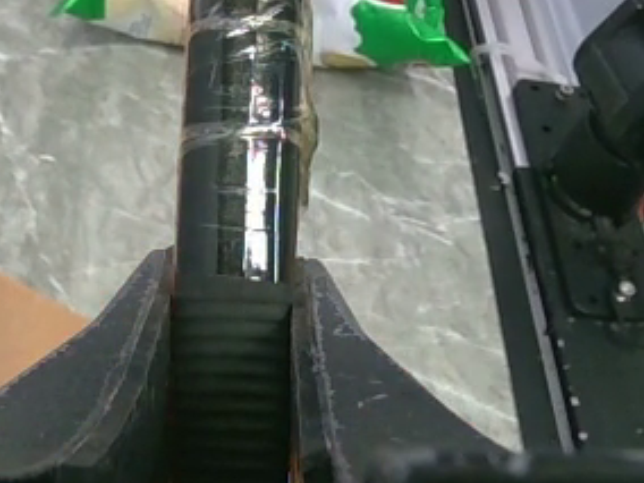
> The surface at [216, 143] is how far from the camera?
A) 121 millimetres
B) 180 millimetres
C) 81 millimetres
A
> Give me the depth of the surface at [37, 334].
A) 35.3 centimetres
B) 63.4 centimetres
A
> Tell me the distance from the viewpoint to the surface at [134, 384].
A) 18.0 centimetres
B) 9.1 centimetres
B
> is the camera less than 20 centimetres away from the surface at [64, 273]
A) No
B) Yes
A
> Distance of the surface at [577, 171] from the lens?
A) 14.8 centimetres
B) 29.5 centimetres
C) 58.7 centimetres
C
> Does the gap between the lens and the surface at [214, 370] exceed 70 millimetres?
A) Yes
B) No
A
